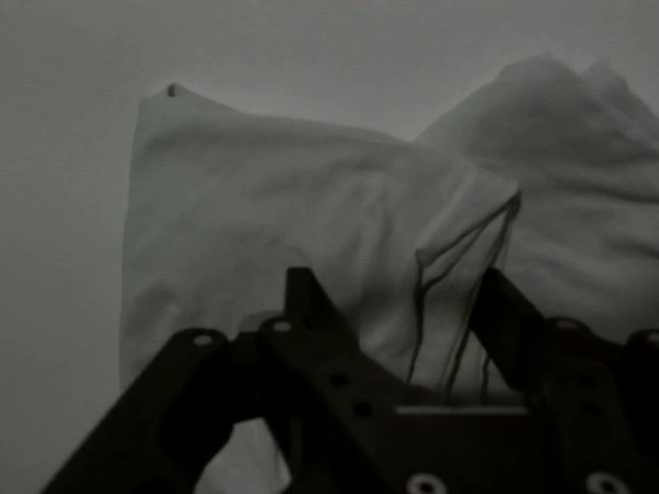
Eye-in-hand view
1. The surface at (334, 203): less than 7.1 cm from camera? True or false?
false
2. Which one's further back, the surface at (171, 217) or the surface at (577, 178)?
surface at (171, 217)
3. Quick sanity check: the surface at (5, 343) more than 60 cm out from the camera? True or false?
false
